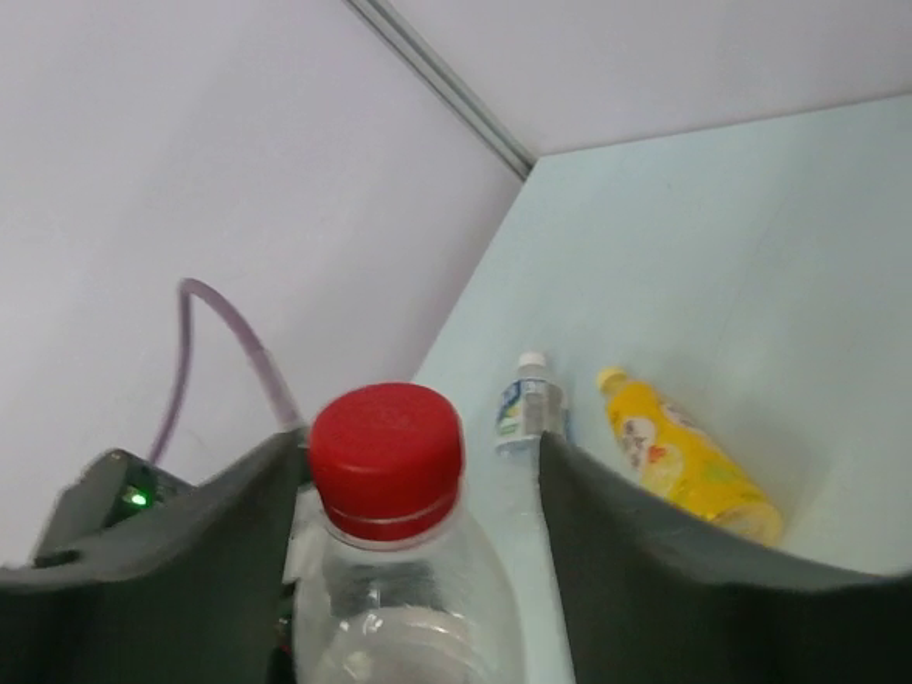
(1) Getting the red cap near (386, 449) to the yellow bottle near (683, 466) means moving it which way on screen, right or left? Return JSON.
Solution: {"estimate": "right"}
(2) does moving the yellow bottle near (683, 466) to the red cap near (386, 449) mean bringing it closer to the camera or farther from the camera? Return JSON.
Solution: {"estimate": "closer"}
